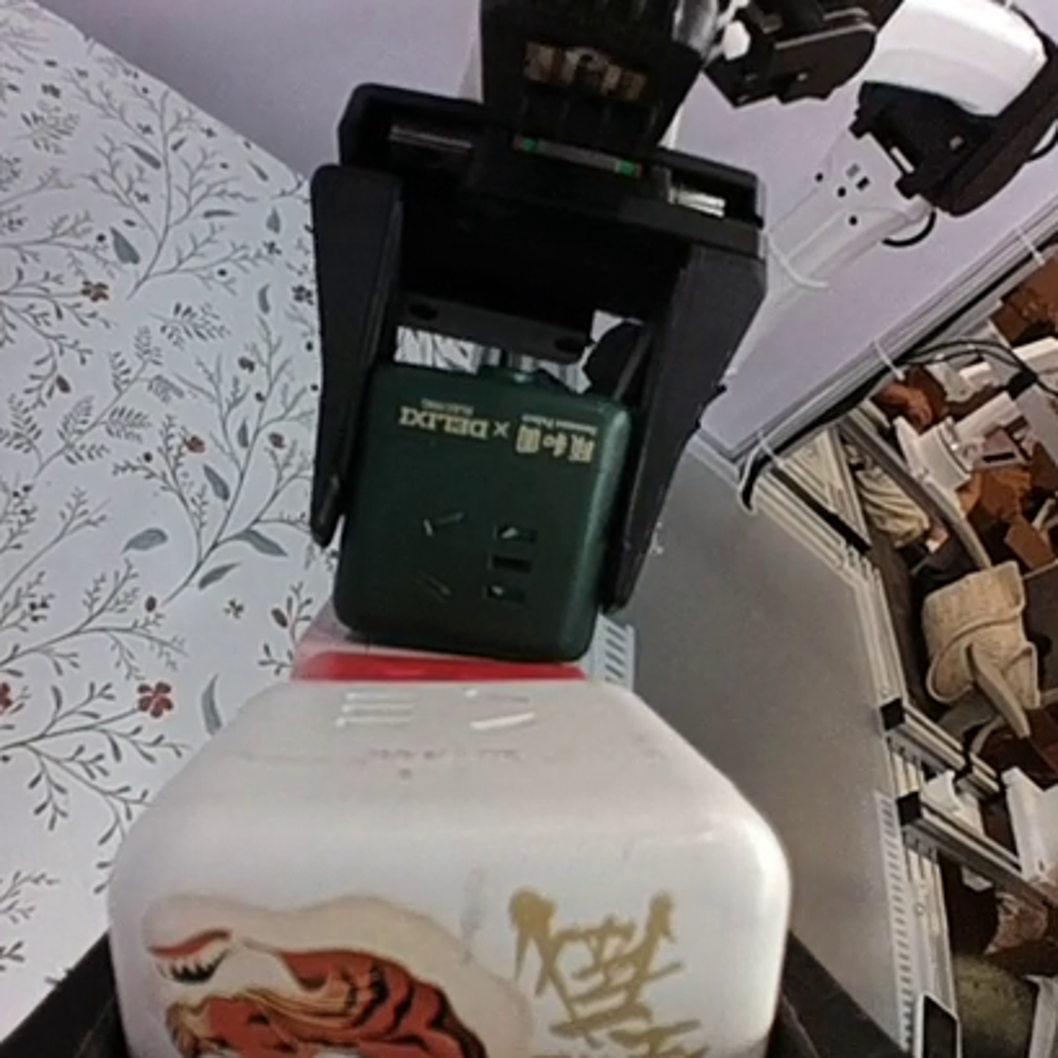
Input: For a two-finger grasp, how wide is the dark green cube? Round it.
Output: 5 centimetres
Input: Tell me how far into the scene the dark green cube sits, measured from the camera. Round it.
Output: 18 centimetres
